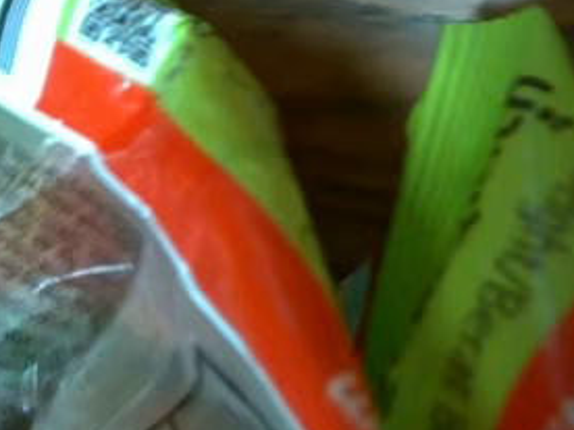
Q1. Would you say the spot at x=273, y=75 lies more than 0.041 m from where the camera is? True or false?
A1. true

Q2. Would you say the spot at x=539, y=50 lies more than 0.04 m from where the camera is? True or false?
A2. true

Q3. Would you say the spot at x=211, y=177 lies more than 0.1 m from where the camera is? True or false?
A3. false

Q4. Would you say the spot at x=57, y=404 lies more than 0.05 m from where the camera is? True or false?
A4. true

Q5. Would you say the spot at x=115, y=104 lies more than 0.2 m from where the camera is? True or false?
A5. false

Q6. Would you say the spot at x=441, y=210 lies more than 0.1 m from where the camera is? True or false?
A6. false

